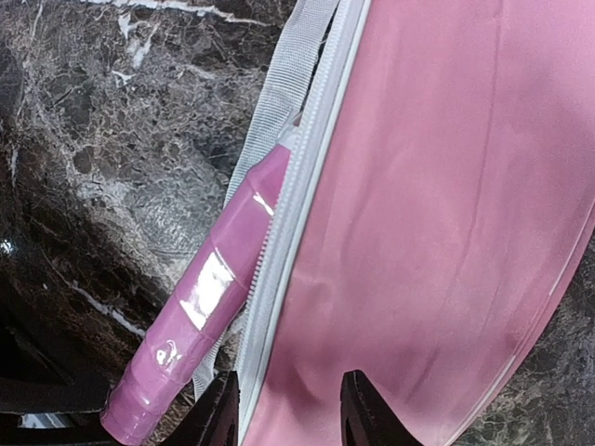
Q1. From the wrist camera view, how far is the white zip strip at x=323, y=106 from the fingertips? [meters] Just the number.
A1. 0.094

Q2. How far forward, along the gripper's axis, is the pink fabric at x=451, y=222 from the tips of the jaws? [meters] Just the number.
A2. 0.041

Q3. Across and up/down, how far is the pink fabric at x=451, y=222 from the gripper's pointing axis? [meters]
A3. right 0.063 and up 0.039

